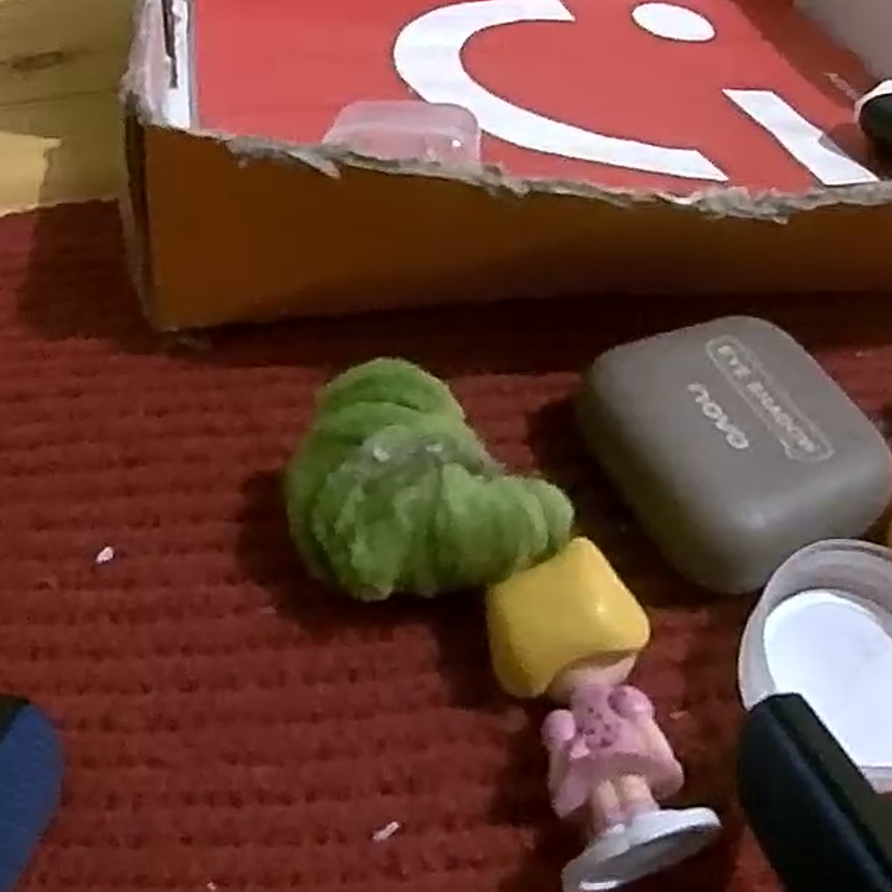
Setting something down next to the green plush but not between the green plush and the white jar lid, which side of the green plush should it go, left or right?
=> left
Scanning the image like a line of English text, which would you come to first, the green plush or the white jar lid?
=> the green plush
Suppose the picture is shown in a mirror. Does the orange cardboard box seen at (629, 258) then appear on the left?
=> yes
